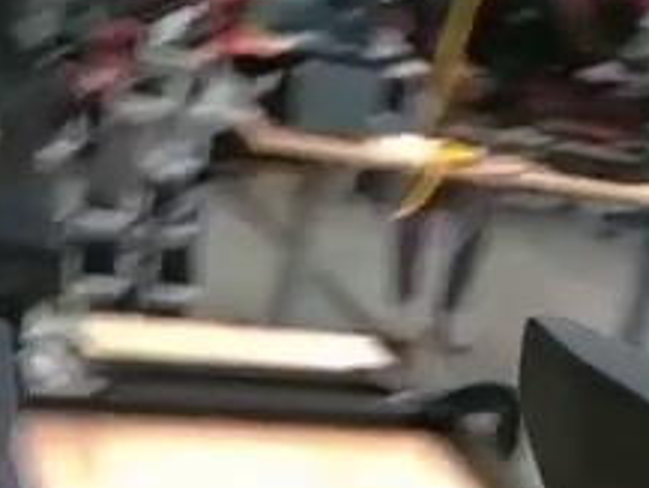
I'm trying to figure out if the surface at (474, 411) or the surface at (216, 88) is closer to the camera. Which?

the surface at (474, 411)

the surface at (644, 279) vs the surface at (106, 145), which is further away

the surface at (644, 279)

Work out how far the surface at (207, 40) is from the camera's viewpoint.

7.2 feet

